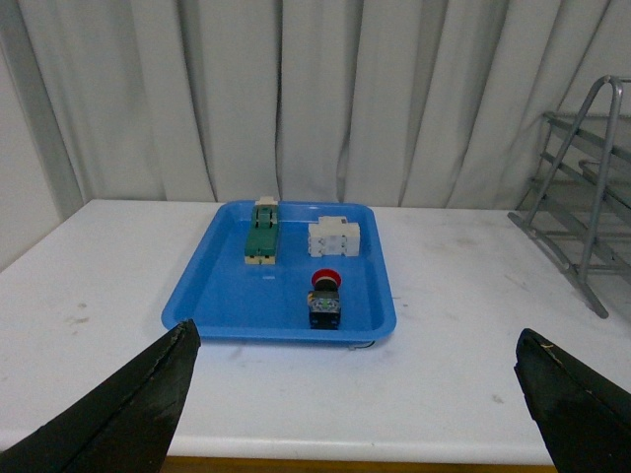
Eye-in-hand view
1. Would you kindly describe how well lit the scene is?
Brightly and evenly lit
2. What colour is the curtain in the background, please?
Pale grey or off-white
3. Checking: how far is the blue tray @ (221, 286) from my camera right now, in m? A rough figure will do. Just the number.
0.53
4. Guess how far the spot at (154, 169) is from the lens. Report lengths in m. A rough figure will do. Just the number.
0.70
5. How far off is the spot @ (324, 297) from whoever took this picture, in m? A rough figure will do. Just the number.
0.46
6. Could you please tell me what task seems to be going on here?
Picking or sorting small parts
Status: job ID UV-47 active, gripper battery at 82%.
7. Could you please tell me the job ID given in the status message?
The job ID is UV-47.
